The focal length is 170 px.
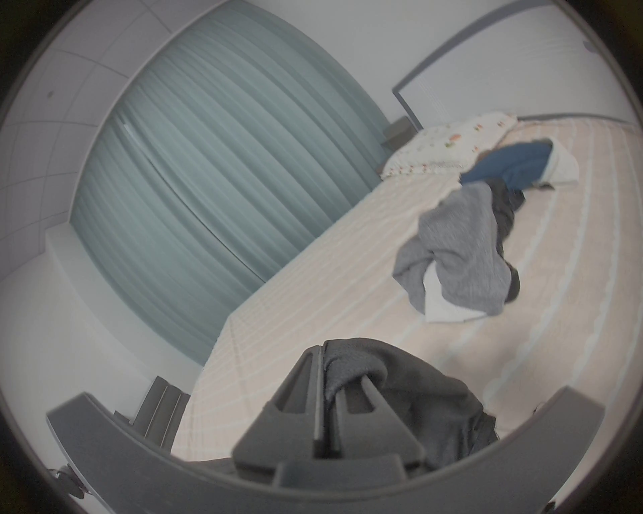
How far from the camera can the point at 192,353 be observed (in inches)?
68.84

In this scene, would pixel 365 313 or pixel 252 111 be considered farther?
pixel 252 111

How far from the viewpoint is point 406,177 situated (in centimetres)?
76.0

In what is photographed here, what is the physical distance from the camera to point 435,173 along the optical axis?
57.4 centimetres

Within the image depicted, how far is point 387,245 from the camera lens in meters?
0.49

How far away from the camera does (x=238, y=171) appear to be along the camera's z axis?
1157 millimetres

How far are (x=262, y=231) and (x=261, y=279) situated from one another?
431 mm

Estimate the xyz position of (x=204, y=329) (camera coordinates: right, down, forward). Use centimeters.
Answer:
(-130.3, 79.6, 162.1)

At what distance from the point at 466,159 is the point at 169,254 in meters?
2.10

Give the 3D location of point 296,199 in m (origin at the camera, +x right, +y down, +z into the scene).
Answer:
(-0.188, -0.451, 1.286)

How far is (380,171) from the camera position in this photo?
50.61 inches

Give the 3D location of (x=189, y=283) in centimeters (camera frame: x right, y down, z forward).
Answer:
(-126.6, 24.4, 141.5)

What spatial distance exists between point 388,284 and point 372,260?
126 millimetres

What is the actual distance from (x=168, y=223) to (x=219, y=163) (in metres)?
0.70

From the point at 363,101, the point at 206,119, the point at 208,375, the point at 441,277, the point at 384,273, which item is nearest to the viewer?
the point at 441,277

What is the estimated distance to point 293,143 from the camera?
1.14 m

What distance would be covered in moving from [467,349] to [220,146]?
5.372ft

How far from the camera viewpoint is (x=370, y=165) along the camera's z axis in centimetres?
131.1

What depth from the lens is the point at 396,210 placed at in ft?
1.98

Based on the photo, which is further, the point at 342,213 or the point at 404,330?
the point at 342,213

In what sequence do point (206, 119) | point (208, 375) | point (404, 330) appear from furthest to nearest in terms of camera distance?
point (206, 119)
point (208, 375)
point (404, 330)

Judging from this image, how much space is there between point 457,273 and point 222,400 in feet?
2.40

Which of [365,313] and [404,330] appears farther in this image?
[365,313]
